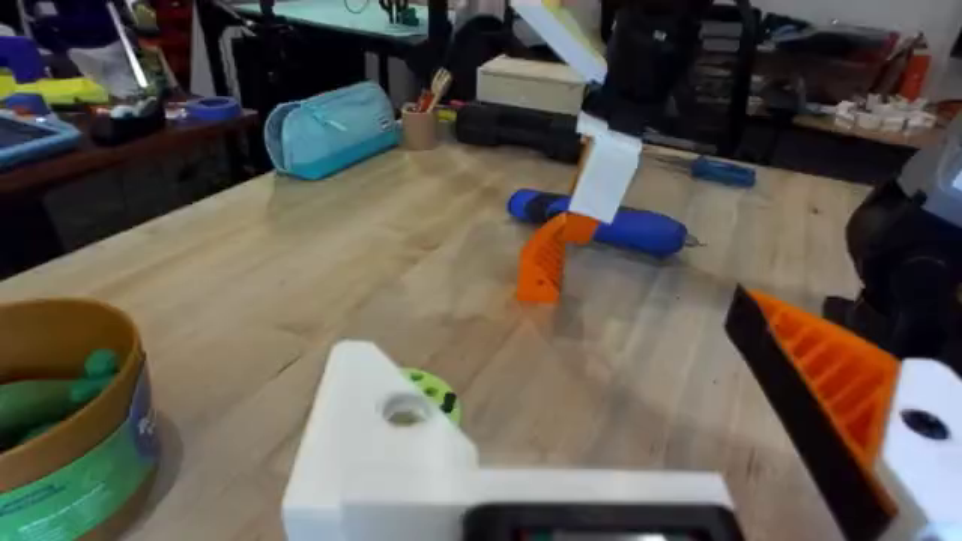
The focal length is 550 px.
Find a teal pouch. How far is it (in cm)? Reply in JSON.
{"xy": [332, 128], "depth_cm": 76.8}
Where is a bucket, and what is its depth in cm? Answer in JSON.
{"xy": [90, 450], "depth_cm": 27.5}
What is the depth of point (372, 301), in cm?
51.8
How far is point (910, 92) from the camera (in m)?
1.676
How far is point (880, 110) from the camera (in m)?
1.517
